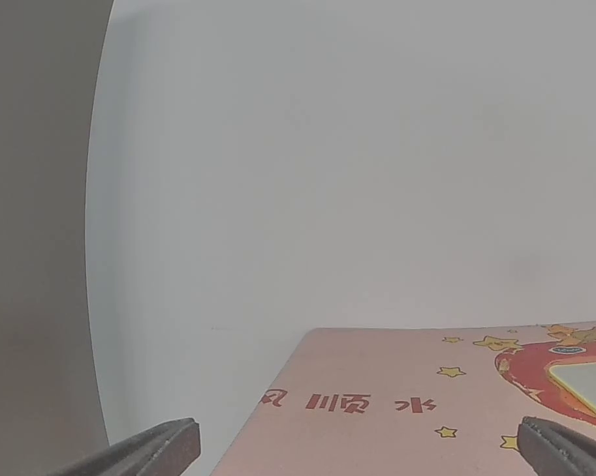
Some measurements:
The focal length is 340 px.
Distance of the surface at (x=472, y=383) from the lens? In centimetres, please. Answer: 35.7
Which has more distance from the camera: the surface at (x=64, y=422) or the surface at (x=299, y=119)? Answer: surface at (x=299, y=119)
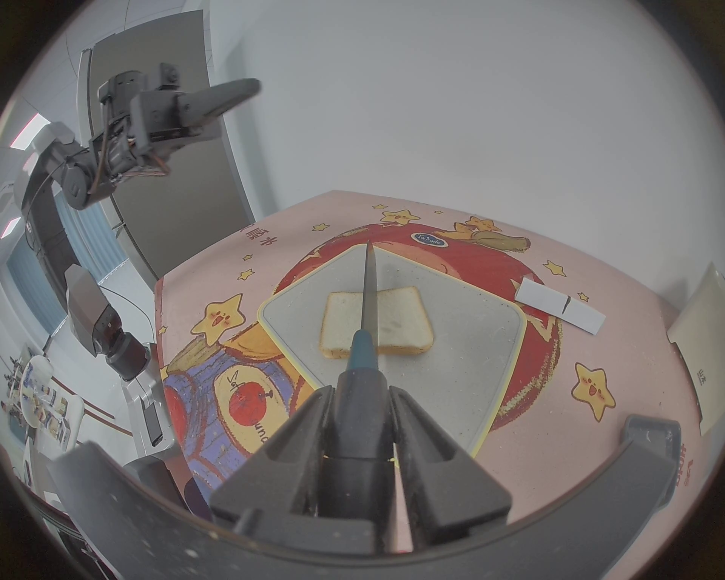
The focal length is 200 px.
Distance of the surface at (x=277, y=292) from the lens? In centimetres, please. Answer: 25.0
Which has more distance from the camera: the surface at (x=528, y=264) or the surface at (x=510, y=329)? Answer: surface at (x=528, y=264)
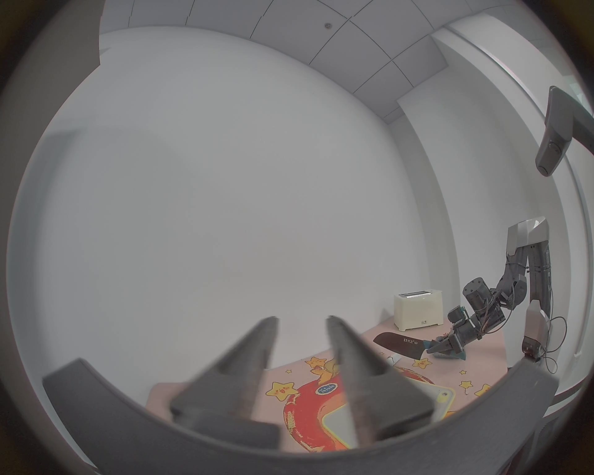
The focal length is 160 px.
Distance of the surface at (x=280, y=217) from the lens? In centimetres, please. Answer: 57.7
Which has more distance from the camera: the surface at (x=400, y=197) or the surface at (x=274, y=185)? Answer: surface at (x=400, y=197)
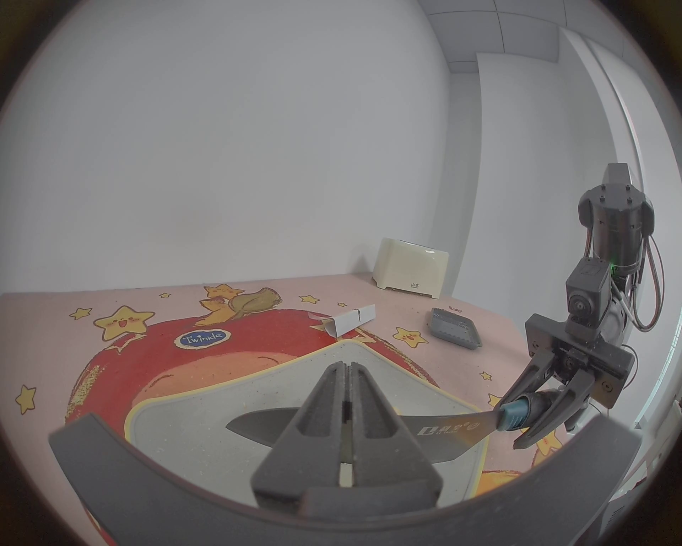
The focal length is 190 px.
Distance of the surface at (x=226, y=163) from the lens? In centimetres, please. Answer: 28.3
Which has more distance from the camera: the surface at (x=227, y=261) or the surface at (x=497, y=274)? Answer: surface at (x=497, y=274)
